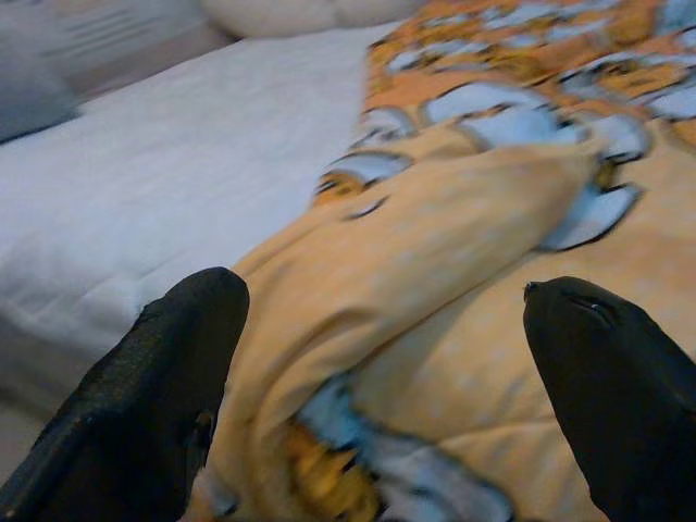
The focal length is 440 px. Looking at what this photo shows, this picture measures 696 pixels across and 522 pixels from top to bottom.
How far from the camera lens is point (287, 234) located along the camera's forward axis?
1.277ft

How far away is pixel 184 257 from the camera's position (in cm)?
46.9

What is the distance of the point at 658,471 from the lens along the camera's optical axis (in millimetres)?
62

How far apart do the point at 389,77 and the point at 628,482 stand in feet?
2.130

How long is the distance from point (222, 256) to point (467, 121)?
273mm

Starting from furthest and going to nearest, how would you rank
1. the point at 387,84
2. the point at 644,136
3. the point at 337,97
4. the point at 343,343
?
the point at 337,97 > the point at 387,84 > the point at 644,136 > the point at 343,343

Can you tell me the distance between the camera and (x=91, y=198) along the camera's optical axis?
0.617m

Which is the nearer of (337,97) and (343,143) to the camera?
(343,143)

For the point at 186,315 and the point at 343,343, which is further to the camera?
the point at 343,343

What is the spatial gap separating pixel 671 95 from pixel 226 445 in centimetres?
57.7

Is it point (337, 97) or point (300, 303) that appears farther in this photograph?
point (337, 97)

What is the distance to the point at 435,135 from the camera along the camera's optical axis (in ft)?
1.398

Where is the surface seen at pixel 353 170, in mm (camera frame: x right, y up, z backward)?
(2, 88, -438)

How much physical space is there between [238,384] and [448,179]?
0.222 meters

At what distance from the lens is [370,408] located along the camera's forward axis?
1.055 feet

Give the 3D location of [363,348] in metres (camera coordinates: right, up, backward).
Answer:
(0.007, -0.057, -0.286)

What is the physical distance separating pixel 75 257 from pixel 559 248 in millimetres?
536

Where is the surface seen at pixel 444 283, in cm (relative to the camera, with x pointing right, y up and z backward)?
(6.2, -1.6, -30.1)

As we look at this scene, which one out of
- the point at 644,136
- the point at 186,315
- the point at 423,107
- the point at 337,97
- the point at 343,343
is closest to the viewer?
the point at 186,315

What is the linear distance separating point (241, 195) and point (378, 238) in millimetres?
270

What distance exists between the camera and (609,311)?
0.078 meters

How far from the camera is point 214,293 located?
0.290 feet

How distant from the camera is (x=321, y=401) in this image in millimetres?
311
